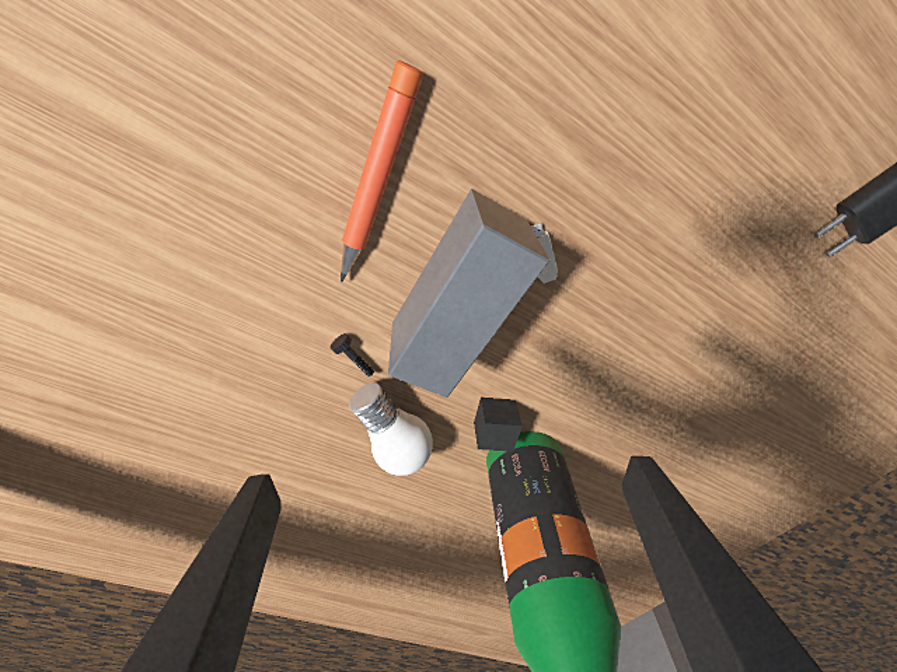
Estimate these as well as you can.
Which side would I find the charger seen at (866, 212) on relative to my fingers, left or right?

Right, no doubt.

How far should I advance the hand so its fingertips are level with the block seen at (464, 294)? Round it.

5 inches.

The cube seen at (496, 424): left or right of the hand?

I'd say right.

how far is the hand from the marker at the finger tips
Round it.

approx 7 inches

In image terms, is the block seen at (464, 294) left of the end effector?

nope

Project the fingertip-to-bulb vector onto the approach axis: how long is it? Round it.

Close to 5 inches.

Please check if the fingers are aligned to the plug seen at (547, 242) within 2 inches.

nope

